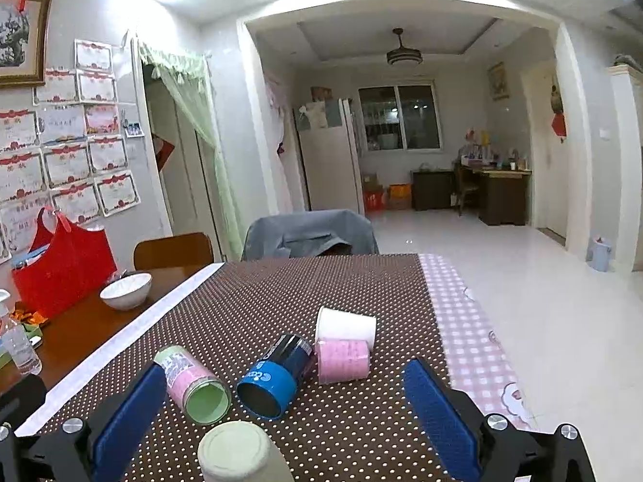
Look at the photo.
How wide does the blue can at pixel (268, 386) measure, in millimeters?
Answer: 60
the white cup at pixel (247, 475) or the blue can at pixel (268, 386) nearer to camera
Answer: white cup
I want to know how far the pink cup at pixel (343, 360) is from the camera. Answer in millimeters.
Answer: 362
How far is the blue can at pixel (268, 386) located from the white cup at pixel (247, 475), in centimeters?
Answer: 14.6
